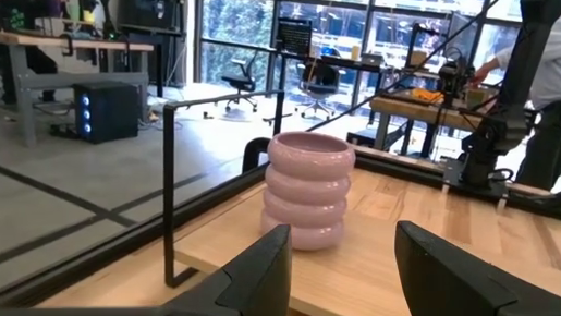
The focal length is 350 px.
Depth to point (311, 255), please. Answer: Maybe 0.349 meters.
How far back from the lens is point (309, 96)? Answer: The depth is 3.691 meters.
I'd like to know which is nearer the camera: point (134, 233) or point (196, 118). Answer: Point (134, 233) is nearer the lens.
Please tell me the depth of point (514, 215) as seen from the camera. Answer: Point (514, 215) sits about 0.620 meters away.
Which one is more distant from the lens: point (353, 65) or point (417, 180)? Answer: Point (353, 65) is deeper.
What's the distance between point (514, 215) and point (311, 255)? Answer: Straight line: 0.491 meters.
